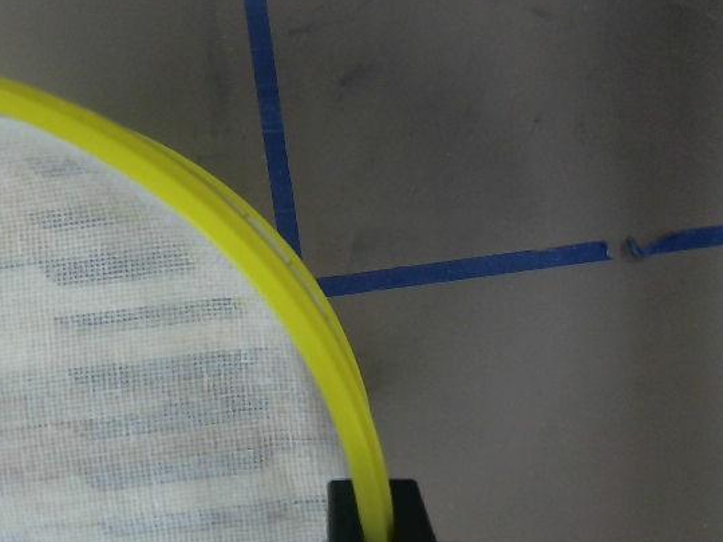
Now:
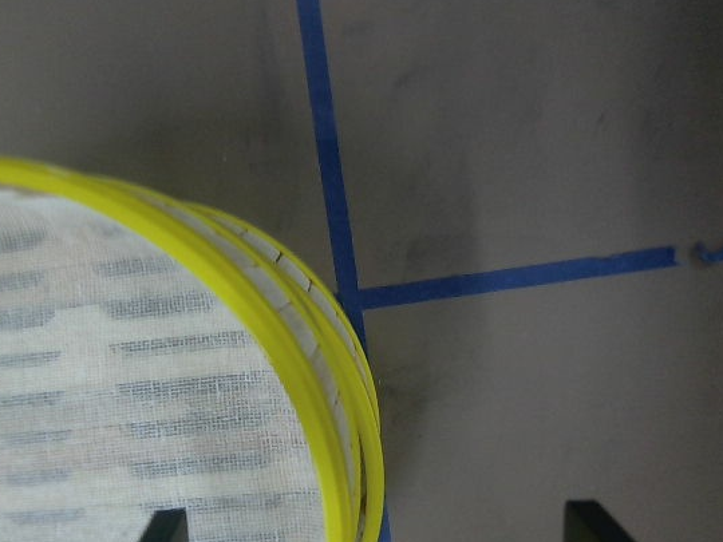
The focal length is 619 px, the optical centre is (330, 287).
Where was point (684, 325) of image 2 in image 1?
[617, 316]
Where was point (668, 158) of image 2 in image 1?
[600, 156]
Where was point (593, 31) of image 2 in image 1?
[528, 35]
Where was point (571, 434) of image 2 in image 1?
[511, 421]
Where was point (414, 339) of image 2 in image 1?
[360, 329]
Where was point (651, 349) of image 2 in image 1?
[586, 340]
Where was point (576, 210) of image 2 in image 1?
[513, 205]
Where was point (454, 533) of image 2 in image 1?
hidden
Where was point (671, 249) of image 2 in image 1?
[603, 244]
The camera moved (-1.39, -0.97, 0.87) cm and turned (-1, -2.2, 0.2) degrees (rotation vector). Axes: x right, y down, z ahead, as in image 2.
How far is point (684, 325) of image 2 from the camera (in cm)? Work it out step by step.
Match in image 1: (617, 316)
Lens distortion: small
With the camera's turn undone = (617, 316) rotated by (1, 2.2, -0.2) degrees = (646, 305)
Parallax in x = 646 − 684 = -38 px
Pixels from centre = 646 − 330 = 316 px
Depth = (focal length × move right − pixels from centre × move ahead) ÷ parallax = (619 × (-1.39) − 316 × 0.87) ÷ (-38) = (-860.41 − 274.92) ÷ (-38) = -1135.33 ÷ (-38) = 29.9 cm
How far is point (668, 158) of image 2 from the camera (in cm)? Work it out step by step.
Match in image 1: (600, 156)
Lens distortion: small
With the camera's turn undone = (600, 156) rotated by (1, 2.2, -0.2) degrees = (629, 141)
Parallax in x = 629 − 668 = -39 px
Pixels from centre = 629 − 330 = 299 px
Depth = (focal length × move right − pixels from centre × move ahead) ÷ parallax = (619 × (-1.39) − 299 × 0.87) ÷ (-39) = (-860.41 − 260.13) ÷ (-39) = -1120.54 ÷ (-39) = 28.7 cm
